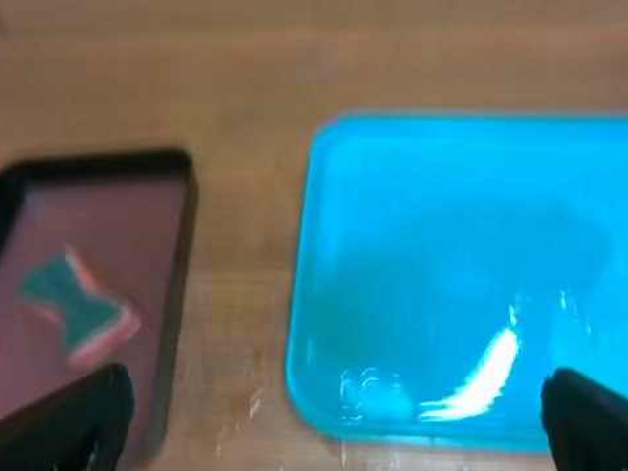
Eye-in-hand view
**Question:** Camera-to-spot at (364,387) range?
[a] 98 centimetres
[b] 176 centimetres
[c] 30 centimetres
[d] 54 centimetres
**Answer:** c

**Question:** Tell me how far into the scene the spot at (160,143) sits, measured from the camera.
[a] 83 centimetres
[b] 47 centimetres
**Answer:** b

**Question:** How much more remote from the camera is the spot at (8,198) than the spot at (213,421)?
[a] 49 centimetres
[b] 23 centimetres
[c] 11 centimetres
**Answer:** c

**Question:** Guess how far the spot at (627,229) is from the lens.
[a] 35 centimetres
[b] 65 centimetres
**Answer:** a

